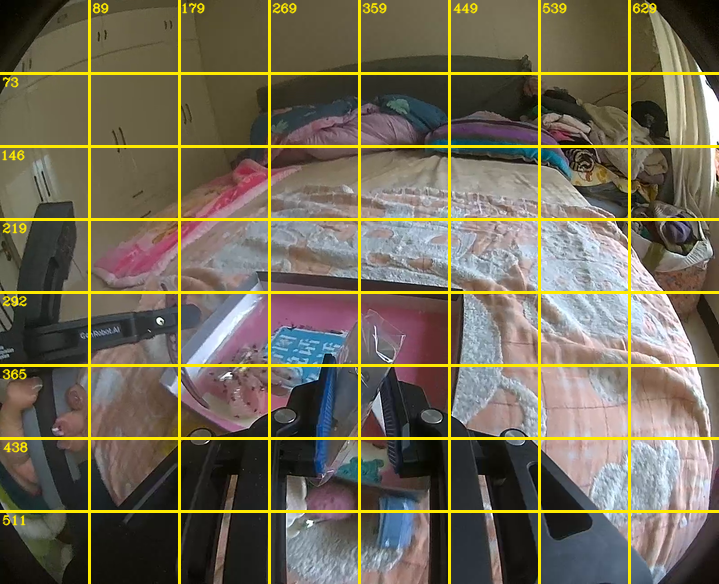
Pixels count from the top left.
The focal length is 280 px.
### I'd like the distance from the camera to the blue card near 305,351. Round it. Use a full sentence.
The blue card near 305,351 has a depth from the camera of 31 cm.

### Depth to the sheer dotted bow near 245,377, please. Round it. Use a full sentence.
The photo places the sheer dotted bow near 245,377 at a depth of 26 cm.

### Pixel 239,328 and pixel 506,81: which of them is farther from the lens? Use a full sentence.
Between pixel 239,328 and pixel 506,81, the more distant from the lens is pixel 506,81.

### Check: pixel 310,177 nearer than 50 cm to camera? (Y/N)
N

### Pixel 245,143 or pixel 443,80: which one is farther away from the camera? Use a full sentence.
Of the two, pixel 245,143 and pixel 443,80, the farther is pixel 245,143.

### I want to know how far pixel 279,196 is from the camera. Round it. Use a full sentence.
The range from the camera to pixel 279,196 is 83 cm.

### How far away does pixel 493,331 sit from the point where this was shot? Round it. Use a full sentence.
Pixel 493,331 appears at a camera distance of 29 cm.

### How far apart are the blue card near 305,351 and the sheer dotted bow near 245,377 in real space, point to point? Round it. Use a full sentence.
Between the blue card near 305,351 and the sheer dotted bow near 245,377, the distance is 8 cm.

